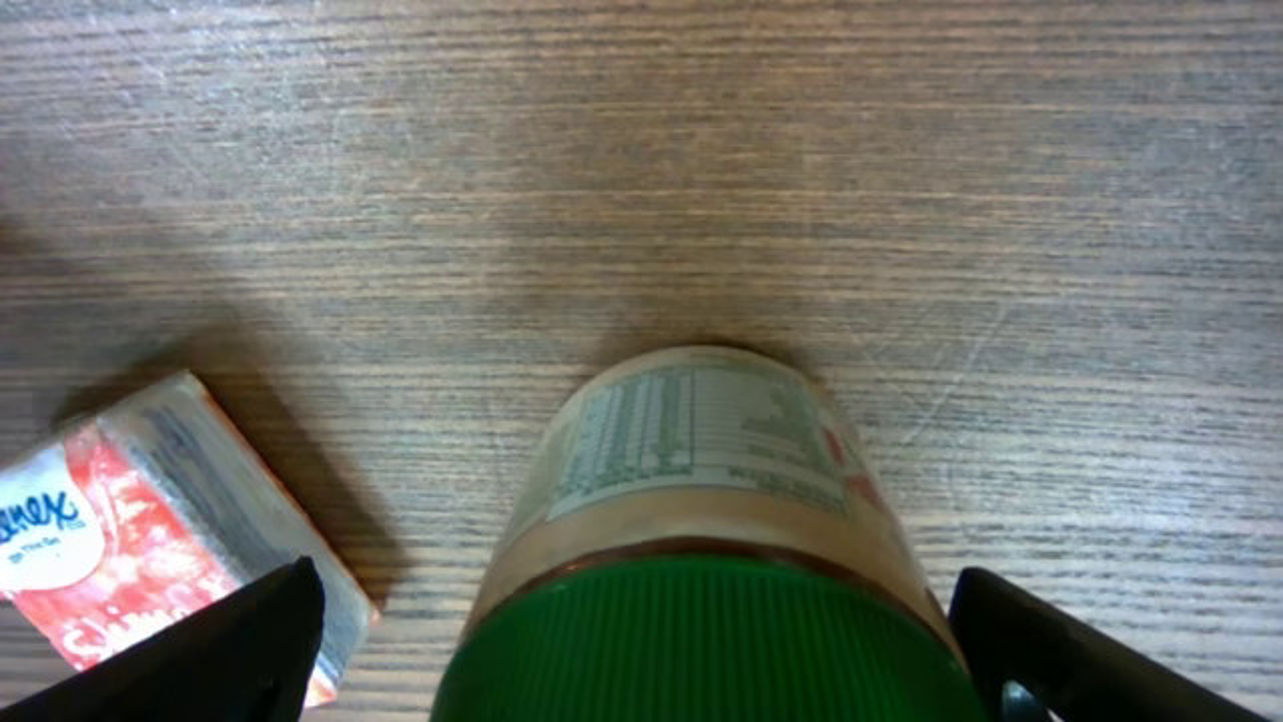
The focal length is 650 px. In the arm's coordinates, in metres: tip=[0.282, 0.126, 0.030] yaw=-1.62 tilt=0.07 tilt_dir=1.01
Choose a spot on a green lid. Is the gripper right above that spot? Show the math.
Green lid: at (706, 646)
Spot straight below the gripper: (648, 447)
Error right in the picture ≈ 0.009 m
Error up in the picture ≈ 0.020 m (measured parallel to the ground, though from here the point appears below the landing spot)
Picture right, in the arm's axes = (cos(yaw), sin(yaw)) = (cos(-1.62), sin(-1.62)) = (-0.049, -0.999)
Picture up, in the arm's axes = (-sin(yaw), cos(yaw)) = (0.999, -0.049)
Move = error right × picture right + error up × picture up = 0.009 × (-0.049, -0.999) + 0.020 × (0.999, -0.049) = (0.020, -0.010) m
Goal = tip + move = (0.282, 0.126) + (0.020, -0.010) = (0.302, 0.116) m
Length of the move = √(0.020² + (-0.010)²) = 0.022 m
Lined up (within 0.02 m)? 0.022 ≥ 0.02, so no
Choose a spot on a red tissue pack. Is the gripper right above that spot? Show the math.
Red tissue pack: at (121, 542)
Spot straight below the gripper: (648, 447)
Error right in the picture ≈ -0.099 m
Error up in the picture ≈ -0.010 m
Picture right, in the arm's axes = (cos(yaw), sin(yaw)) = (cos(-1.62), sin(-1.62)) = (-0.049, -0.999)
Picture up, in the arm's axes = (-sin(yaw), cos(yaw)) = (0.999, -0.049)
Move = error right × picture right + error up × picture up = -0.099 × (-0.049, -0.999) + (-0.010) × (0.999, -0.049) = (-0.005, 0.099) m
Goal = tip + move = (0.282, 0.126) + (-0.005, 0.099) = (0.277, 0.225) m
Length of the move = √((-0.005)² + 0.099²) = 0.099 m
Lined up (within 0.02 m)? 0.099 ≥ 0.02, so no
